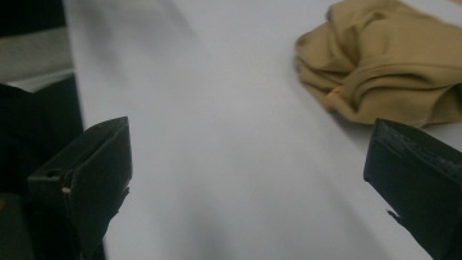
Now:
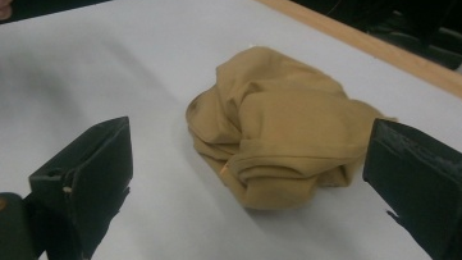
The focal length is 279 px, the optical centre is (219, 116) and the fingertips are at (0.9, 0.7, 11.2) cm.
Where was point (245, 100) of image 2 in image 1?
[369, 25]
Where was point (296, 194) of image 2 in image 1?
[418, 106]
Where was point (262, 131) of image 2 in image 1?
[388, 48]
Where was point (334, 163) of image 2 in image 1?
out of view
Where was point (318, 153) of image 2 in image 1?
[454, 63]
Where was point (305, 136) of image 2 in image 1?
[436, 52]
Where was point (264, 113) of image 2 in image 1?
[391, 34]
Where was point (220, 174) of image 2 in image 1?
[325, 100]
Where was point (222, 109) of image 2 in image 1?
[336, 39]
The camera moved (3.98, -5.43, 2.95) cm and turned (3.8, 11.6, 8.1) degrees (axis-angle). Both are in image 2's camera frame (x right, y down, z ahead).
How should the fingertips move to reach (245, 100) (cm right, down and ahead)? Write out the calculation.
Same point in image 1: (369, 25)
Lens distortion: small
Corrected for the turn = (369, 25) rotated by (-3.8, -11.6, -8.1) degrees = (289, 37)
Parallax in y = 37 − 100 = -63 px
Pixels from centre = 37 − 116 = -79 px
Depth = (focal length × move down − pixels from centre × move ahead) ÷ parallax = (279 × (-5.43) − (-79) × 2.95) ÷ (-63) = (-1514.97 − (-233.05)) ÷ (-63) = -1281.92 ÷ (-63) = 20.3 cm
Right of the camera = (x − centre x) × depth ÷ focal length = (245 − 219) × 20.3 ÷ 279 = 1.9 cm
Down from the camera = (y − centre y) × depth ÷ focal length = (100 − 116) × 20.3 ÷ 279 = -1.2 cm
From the fingertips = (right, down, depth) − fingertips = (1.9, -1.2, 20.3) − (0.9, 0.7, 11.2) = (1.0, -1.9, 9.1) cm
Between the fingers? no
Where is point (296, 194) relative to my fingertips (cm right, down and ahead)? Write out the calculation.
Same point in image 1: (418, 106)
Lens distortion: small
Corrected for the turn = (418, 106) rotated by (-3.8, -11.6, -8.1) degrees = (341, 103)
Parallax in y = 103 − 194 = -91 px
Pixels from centre = 103 − 116 = -13 px
Depth = (focal length × move down − pixels from centre × move ahead) ÷ parallax = (279 × (-5.43) − (-13) × 2.95) ÷ (-91) = (-1514.97 − (-38.35)) ÷ (-91) = -1476.62 ÷ (-91) = 16.2 cm
Right of the camera = (x − centre x) × depth ÷ focal length = (296 − 219) × 16.2 ÷ 279 = 4.5 cm
Down from the camera = (y − centre y) × depth ÷ focal length = (194 − 116) × 16.2 ÷ 279 = 4.5 cm
From the fingertips = (right, down, depth) − fingertips = (4.5, 4.5, 16.2) − (0.9, 0.7, 11.2) = (3.6, 3.8, 5.0) cm
Between the fingers? no
